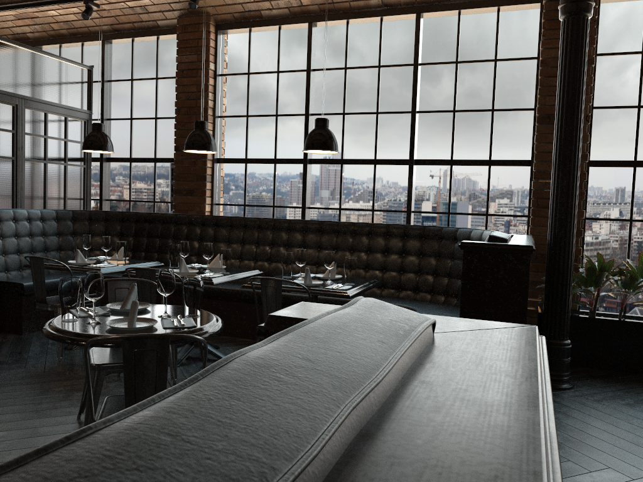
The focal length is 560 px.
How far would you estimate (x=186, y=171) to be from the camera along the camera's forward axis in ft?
22.3

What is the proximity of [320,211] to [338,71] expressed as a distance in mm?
1594

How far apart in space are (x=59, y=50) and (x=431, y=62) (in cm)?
513

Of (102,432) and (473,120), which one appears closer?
(102,432)

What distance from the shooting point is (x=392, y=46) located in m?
6.06

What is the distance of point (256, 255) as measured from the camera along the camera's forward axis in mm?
6047

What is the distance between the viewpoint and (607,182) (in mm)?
5387

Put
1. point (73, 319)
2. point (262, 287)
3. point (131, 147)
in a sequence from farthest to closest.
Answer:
point (131, 147)
point (262, 287)
point (73, 319)

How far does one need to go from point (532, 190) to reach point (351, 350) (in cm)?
527

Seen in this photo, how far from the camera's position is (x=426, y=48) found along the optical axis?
5.94 m

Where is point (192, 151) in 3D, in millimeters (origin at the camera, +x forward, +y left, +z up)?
(4869, 1128, 782)

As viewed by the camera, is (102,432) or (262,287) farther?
(262,287)

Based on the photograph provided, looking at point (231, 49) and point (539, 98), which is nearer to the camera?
point (539, 98)

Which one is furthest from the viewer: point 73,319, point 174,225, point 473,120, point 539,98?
point 174,225

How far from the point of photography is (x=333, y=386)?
1.64ft

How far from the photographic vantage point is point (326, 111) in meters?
6.36

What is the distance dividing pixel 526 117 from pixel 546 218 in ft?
3.49

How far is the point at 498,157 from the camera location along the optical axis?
5.73 meters

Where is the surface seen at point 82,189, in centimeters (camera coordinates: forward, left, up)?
(731, 314, 67)

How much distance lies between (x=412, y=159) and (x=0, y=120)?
14.9 ft

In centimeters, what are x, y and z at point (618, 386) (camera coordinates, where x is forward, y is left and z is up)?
(448, -239, -117)

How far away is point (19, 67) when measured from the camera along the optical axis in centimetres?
632

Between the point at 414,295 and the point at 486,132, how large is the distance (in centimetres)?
188
